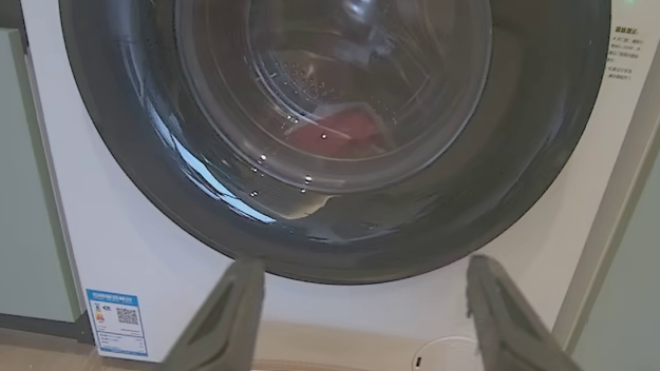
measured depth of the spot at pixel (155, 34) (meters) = 0.534
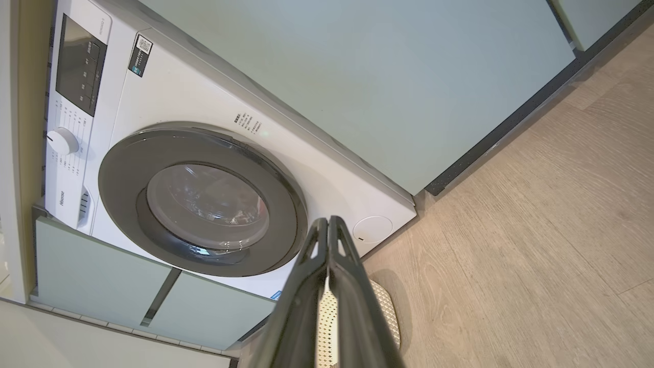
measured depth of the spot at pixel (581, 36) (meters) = 0.439
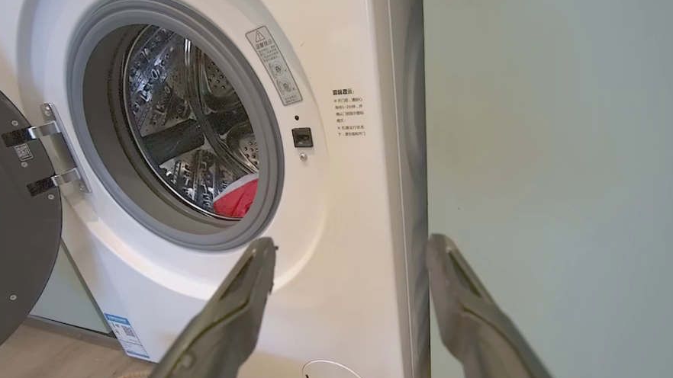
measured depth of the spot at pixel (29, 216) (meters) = 0.530
